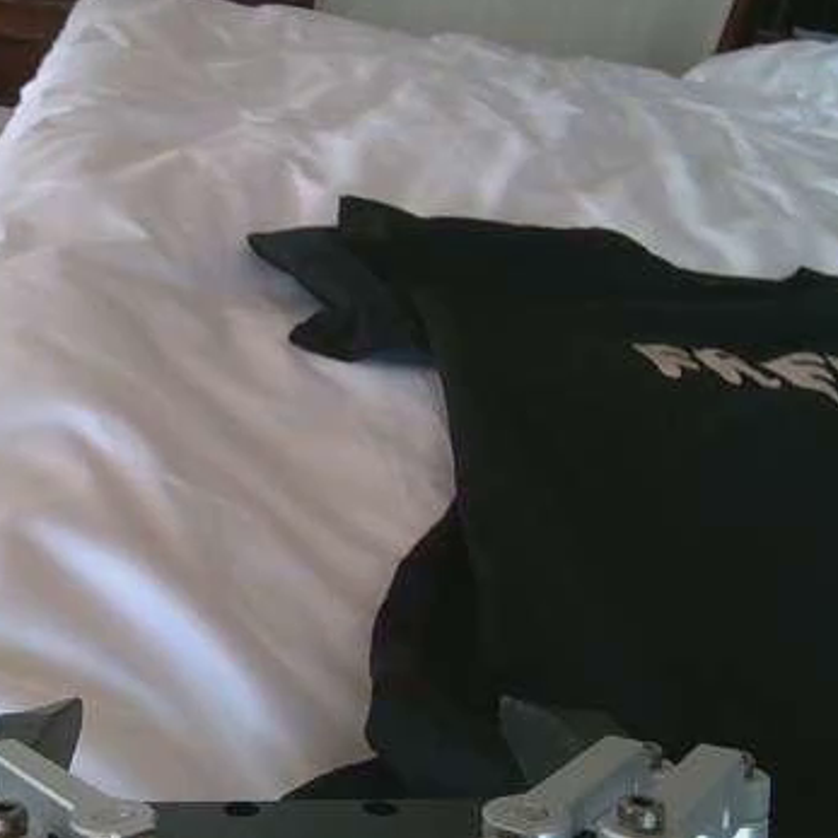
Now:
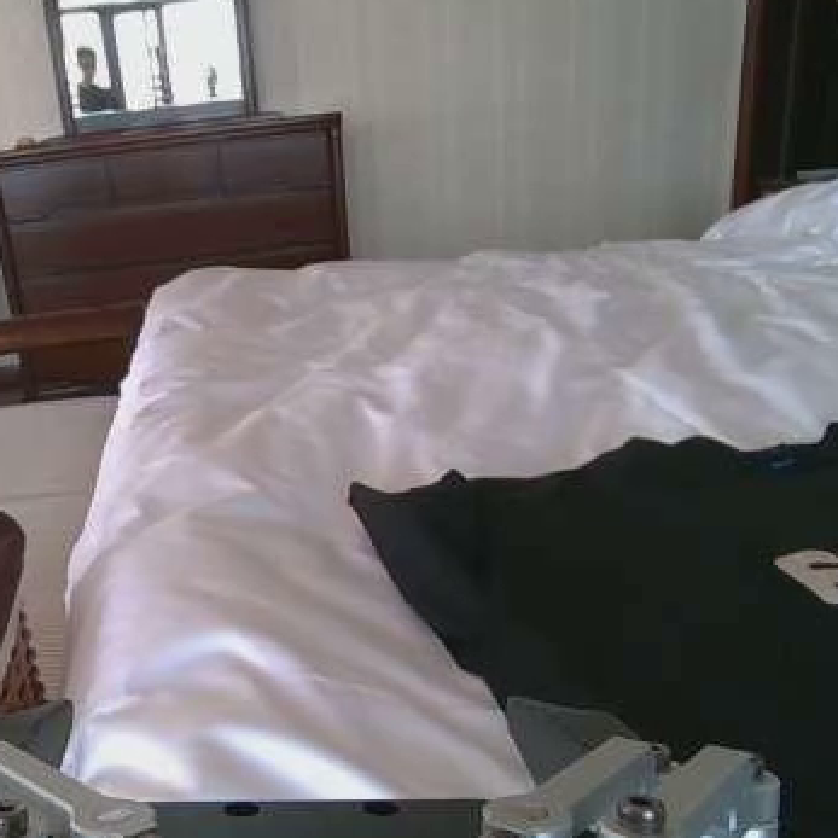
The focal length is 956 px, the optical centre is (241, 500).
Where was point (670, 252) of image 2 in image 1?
[650, 83]
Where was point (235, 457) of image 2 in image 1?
[133, 196]
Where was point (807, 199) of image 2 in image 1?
[802, 57]
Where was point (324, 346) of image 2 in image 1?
[264, 97]
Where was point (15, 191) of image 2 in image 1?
out of view
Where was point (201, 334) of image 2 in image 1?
[127, 51]
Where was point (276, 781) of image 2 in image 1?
[93, 598]
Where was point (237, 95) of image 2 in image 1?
out of view
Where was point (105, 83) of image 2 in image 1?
out of view
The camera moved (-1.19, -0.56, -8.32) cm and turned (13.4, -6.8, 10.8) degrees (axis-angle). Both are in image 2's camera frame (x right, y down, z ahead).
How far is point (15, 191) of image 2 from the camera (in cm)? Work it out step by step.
Same point in image 1: out of view, so can't triangulate
Estimated depth ~ 300.7 cm
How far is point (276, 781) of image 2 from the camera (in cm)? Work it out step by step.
Same point in image 1: (93, 598)
Lens distortion: small
With the camera's turn undone = (93, 598) rotated by (-13.4, 6.8, -10.8) degrees = (246, 848)
Disparity in y = 848 - 781 = 67 px
Pixels from centre = 848 - 500 = 348 px
Depth = (focal length * move down - pixels from centre * move ahead) / disparity = (956 * (-0.56) - 348 * (-8.32)) / 67 = (-535.36 - (-2895.36)) / 67 = 2360 / 67 = 35.2 cm
